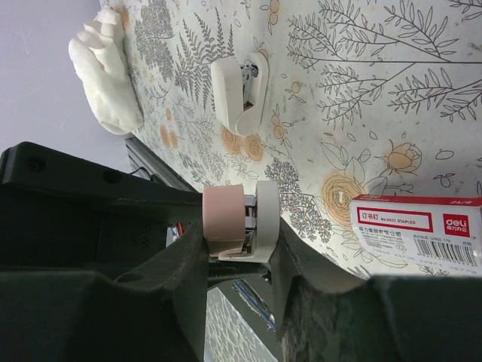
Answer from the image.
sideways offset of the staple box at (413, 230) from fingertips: 8.7 cm to the right
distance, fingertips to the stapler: 3.3 cm
